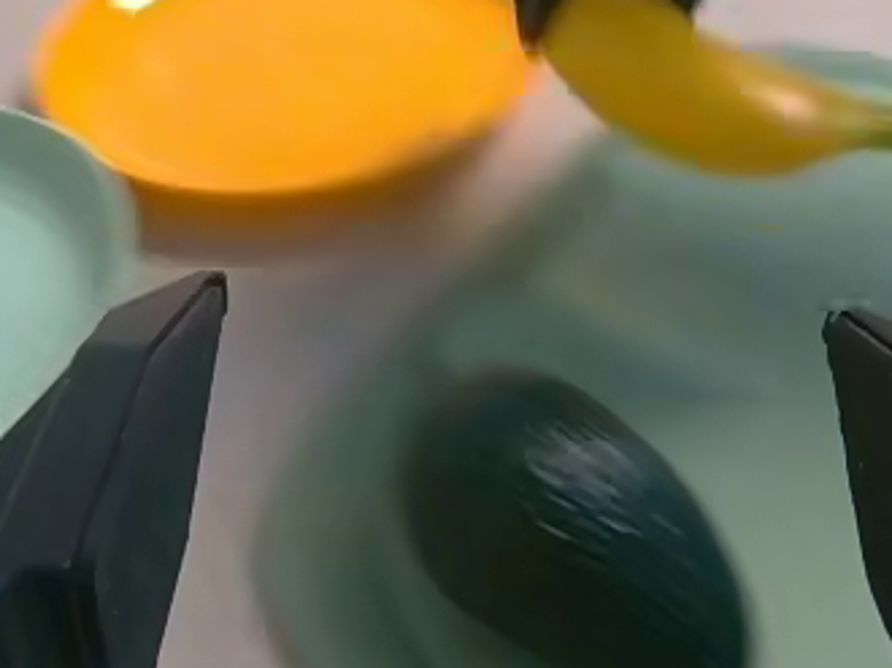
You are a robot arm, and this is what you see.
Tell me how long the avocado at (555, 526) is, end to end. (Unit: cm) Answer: 8.4 cm
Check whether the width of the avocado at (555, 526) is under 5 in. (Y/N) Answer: Y
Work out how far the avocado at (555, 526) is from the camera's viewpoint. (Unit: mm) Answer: 219 mm
